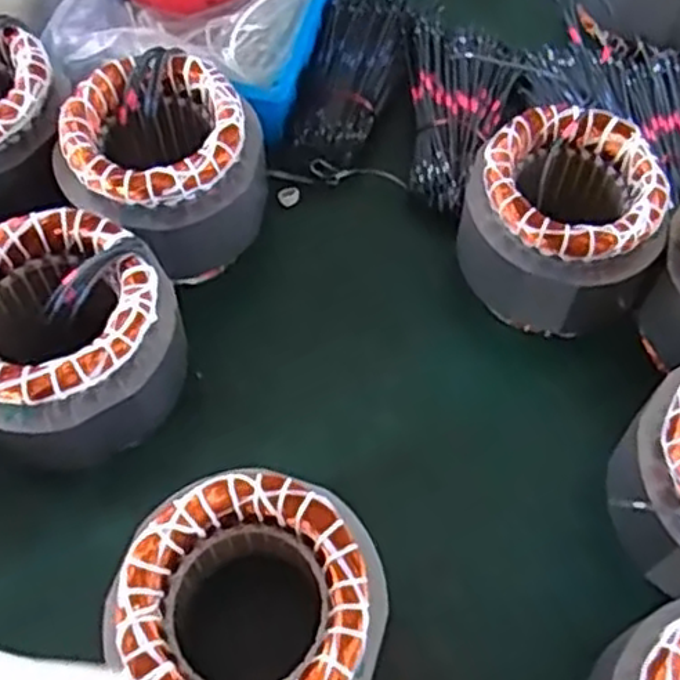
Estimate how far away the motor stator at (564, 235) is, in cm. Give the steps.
Opposite edges: (564, 103), (564, 338)
True span ≈ 18.0 cm
Span in pixels = 338 − 103 = 235 px
Focal length ≈ 840 px
Depth = focal length × true span / span in pixels = 840 × 18.0 / 235 = 64.3 cm
